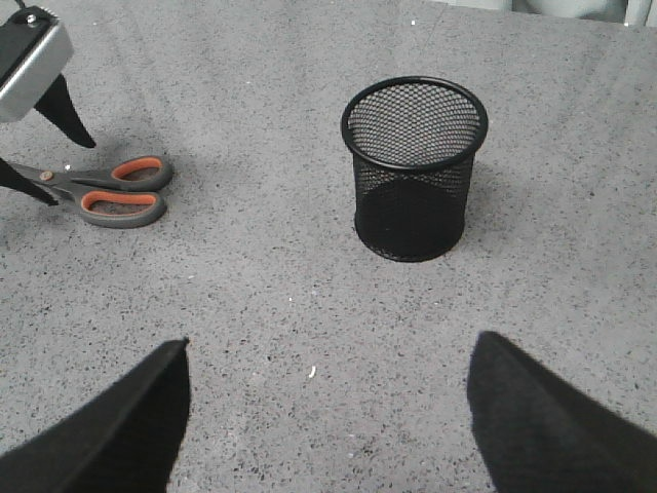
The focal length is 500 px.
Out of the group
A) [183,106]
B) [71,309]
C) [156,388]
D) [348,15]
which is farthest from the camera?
[348,15]

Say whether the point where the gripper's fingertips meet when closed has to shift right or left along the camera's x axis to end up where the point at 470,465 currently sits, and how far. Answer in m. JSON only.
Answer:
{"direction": "right", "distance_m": 0.073}

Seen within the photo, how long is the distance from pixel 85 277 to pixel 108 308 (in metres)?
0.038

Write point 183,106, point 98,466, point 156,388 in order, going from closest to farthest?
point 98,466
point 156,388
point 183,106

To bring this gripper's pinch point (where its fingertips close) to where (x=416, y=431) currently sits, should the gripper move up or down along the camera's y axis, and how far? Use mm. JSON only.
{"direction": "down", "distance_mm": 78}

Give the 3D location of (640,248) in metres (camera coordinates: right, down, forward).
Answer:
(0.211, 0.008, 0.347)

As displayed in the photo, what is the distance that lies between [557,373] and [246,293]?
0.672 feet

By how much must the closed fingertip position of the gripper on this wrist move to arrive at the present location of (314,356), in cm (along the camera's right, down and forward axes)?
(-1.2, 4.5, 20.1)

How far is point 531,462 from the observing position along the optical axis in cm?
8.6

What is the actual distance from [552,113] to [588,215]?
0.119 metres

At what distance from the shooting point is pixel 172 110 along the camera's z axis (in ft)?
1.639

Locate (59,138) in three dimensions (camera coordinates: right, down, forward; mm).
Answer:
(-262, -94, 487)

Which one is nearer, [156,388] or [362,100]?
[156,388]

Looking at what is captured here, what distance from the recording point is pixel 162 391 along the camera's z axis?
9.5 centimetres

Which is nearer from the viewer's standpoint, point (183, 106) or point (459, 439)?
point (459, 439)

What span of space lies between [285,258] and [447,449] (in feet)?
0.550

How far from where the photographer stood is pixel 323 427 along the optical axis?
0.951 feet

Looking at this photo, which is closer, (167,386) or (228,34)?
(167,386)

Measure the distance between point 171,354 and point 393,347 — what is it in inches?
9.11

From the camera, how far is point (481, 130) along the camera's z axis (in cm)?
29.8

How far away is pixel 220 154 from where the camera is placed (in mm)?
450

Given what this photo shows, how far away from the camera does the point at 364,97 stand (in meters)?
0.330

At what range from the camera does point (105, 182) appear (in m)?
0.425

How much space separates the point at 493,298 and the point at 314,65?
31.7 cm

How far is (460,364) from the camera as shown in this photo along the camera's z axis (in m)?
0.307

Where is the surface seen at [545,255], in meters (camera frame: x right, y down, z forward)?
(0.148, 0.013, 0.351)

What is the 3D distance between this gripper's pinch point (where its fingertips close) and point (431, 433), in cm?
19.1
